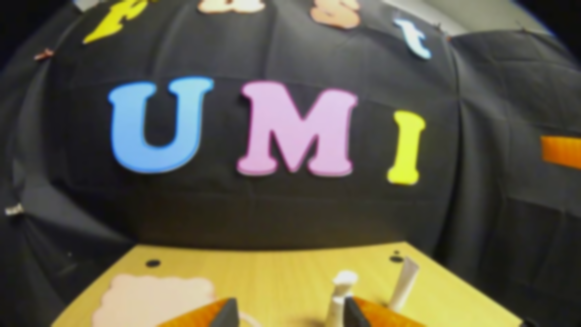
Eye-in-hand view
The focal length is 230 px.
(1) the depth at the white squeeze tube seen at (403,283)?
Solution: Approximately 371 millimeters
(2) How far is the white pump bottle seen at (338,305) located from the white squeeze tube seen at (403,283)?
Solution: Approximately 178 millimeters
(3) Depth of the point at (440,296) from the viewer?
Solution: Approximately 429 millimeters
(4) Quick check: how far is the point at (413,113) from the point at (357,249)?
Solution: Approximately 627 millimeters
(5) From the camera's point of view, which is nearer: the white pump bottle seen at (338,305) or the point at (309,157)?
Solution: The white pump bottle seen at (338,305)
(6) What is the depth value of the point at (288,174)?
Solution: Approximately 676 millimeters
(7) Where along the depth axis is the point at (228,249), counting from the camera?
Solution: Approximately 699 millimeters
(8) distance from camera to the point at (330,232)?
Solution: Approximately 741 millimeters
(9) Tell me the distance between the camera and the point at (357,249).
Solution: Approximately 774 millimeters
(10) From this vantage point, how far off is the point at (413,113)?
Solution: Approximately 737 millimeters
